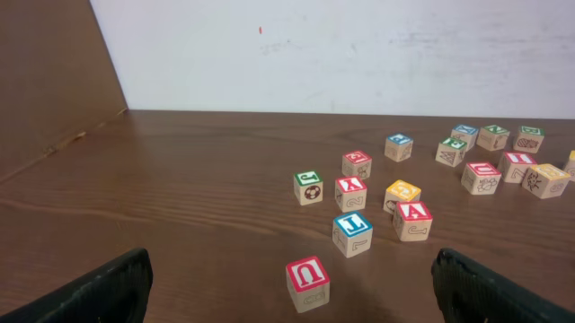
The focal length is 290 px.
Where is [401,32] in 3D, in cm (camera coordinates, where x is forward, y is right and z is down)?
(51.6, 19.8, -23.0)

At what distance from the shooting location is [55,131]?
0.541 metres

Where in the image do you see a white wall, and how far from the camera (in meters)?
(359,45), 0.538 meters

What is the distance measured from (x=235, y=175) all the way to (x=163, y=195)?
105 millimetres

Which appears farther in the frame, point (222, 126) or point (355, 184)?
point (222, 126)

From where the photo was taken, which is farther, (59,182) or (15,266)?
(59,182)

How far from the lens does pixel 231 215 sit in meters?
0.363

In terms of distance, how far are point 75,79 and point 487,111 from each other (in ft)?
2.655

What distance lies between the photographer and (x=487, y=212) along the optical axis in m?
0.343

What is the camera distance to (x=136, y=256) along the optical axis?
8.8cm

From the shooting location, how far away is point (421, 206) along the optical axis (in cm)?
31.3

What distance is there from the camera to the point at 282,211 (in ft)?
1.195

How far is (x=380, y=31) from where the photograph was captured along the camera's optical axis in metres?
0.521

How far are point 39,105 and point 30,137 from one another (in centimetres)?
6.0

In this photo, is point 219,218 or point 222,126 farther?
point 222,126

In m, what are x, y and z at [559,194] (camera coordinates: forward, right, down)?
(0.358, 0.334, 0.040)

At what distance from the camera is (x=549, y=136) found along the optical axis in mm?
486

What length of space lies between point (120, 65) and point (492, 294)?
2.522 ft
